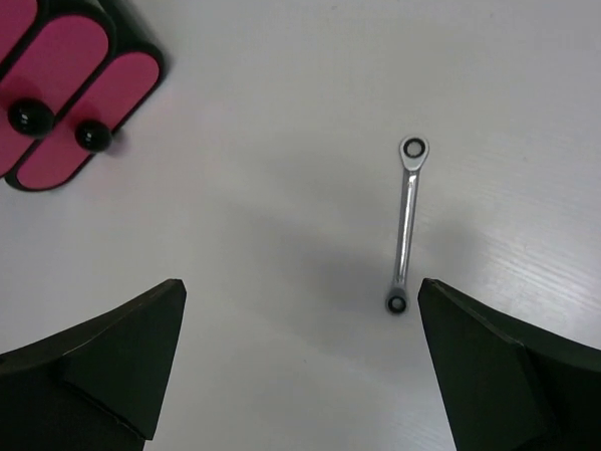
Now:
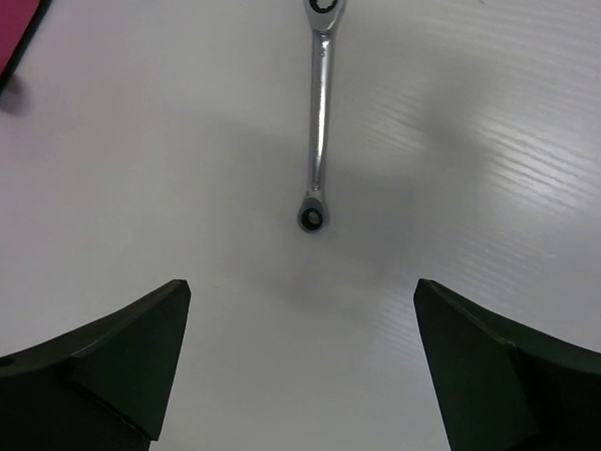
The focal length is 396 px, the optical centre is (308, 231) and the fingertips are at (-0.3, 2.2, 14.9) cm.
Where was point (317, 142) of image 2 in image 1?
[403, 247]
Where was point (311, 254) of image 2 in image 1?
[395, 333]
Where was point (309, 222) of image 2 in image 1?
[393, 307]
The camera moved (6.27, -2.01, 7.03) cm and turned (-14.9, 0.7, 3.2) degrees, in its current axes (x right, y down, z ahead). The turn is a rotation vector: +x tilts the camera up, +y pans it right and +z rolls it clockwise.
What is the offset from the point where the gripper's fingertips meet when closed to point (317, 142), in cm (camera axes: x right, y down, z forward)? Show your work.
In image 1: (403, 247)
Lens distortion: small
With the camera's turn undone = (403, 247) rotated by (14.9, -0.7, -3.2) degrees = (398, 137)
Parallax in x = 398 - 317 = 81 px
Pixels from centre = 398 - 308 = 90 px
Depth = (focal length · move right - pixels from centre · move ahead) / parallax = (396 · 6.27 - 90 · 7.03) / 81 = (2482.92 - 632.7) / 81 = 1850.22 / 81 = 22.8 cm
Right of the camera = (x - centre x) · depth / focal length = (317 - 308) · 22.8 / 396 = 0.5 cm
Down from the camera = (y - centre y) · depth / focal length = (142 - 231) · 22.8 / 396 = -5.1 cm
From the fingertips = (right, down, depth) - fingertips = (0.5, -5.1, 22.8) - (-0.3, 2.2, 14.9) = (0.8, -7.3, 7.9) cm
Would closing now pinch that exact spot? no
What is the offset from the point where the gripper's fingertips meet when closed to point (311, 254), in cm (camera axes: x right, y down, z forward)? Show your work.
In image 1: (395, 333)
Lens distortion: small
With the camera's turn undone = (395, 333) rotated by (14.9, -0.7, -3.2) degrees = (390, 223)
Parallax in x = 390 - 311 = 79 px
Pixels from centre = 390 - 308 = 82 px
Depth = (focal length · move right - pixels from centre · move ahead) / parallax = (396 · 6.27 - 82 · 7.03) / 79 = (2482.92 - 576.46) / 79 = 1906.46 / 79 = 24.1 cm
Right of the camera = (x - centre x) · depth / focal length = (311 - 308) · 24.1 / 396 = 0.2 cm
Down from the camera = (y - centre y) · depth / focal length = (254 - 231) · 24.1 / 396 = 1.4 cm
From the fingertips = (right, down, depth) - fingertips = (0.2, 1.4, 24.1) - (-0.3, 2.2, 14.9) = (0.5, -0.8, 9.2) cm
Would closing now pinch that exact spot? no
